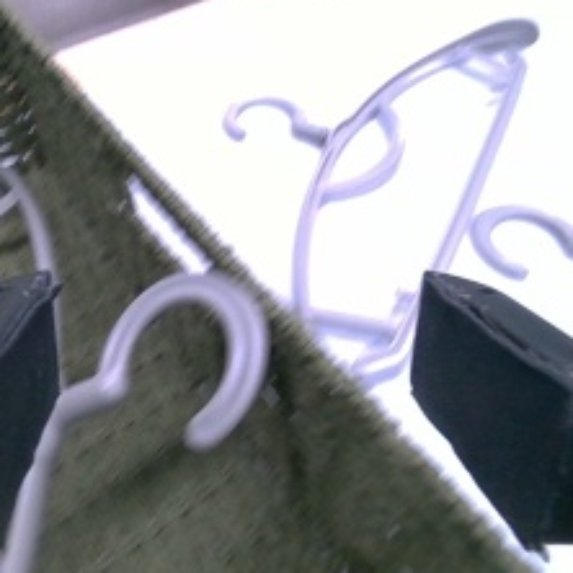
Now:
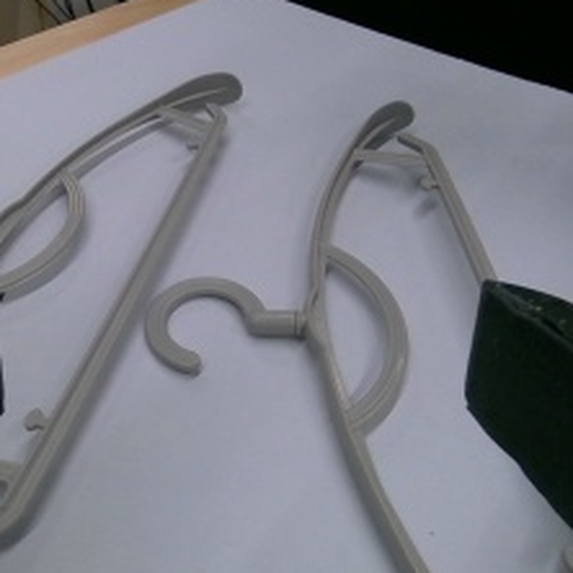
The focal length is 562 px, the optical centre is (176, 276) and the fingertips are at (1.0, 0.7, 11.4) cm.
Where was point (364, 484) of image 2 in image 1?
out of view
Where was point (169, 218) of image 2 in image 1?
[489, 146]
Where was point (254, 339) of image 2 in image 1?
out of view
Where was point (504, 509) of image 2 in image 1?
out of view
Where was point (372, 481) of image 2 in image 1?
out of view
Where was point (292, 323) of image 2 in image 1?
out of view
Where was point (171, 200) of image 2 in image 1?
[488, 131]
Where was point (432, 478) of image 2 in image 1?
out of view
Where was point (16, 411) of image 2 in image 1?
[381, 284]
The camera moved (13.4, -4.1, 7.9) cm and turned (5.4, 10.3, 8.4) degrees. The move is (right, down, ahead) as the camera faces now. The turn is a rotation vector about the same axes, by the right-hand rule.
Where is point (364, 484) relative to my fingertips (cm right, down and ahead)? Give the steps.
Match in image 1: out of view, so can't triangulate
Depth by eye ≈ 23.5 cm
Right of the camera = (x - centre x) · depth / focal length = (364 - 176) · 23.5 / 562 = 7.9 cm
Down from the camera = (y - centre y) · depth / focal length = (484 - 276) · 23.5 / 562 = 8.7 cm
From the fingertips = (right, down, depth) - fingertips = (7.9, 8.7, 23.5) - (1.0, 0.7, 11.4) = (6.9, 8.0, 12.1) cm
If I closed now, would that point be between the fingertips? no
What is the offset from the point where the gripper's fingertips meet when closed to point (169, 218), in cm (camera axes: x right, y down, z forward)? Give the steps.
Match in image 1: (489, 146)
Lens distortion: small
With the camera's turn undone = (489, 146) rotated by (-5.4, -10.3, -8.4) degrees = (347, 175)
Disparity in x = 347 - 169 = 178 px
Pixels from centre = 347 - 176 = 171 px
Depth = (focal length · move right - pixels from centre · move ahead) / disparity = (562 · 13.4 - 171 · 7.9) / 178 = (7530.8 - 1350.9) / 178 = 6179.9 / 178 = 34.7 cm
Right of the camera = (x - centre x) · depth / focal length = (169 - 176) · 34.7 / 562 = -0.4 cm
Down from the camera = (y - centre y) · depth / focal length = (218 - 276) · 34.7 / 562 = -3.6 cm
From the fingertips = (right, down, depth) - fingertips = (-0.4, -3.6, 34.7) - (1.0, 0.7, 11.4) = (-1.4, -4.3, 23.3) cm
If I closed now, would that point be between the fingertips? no
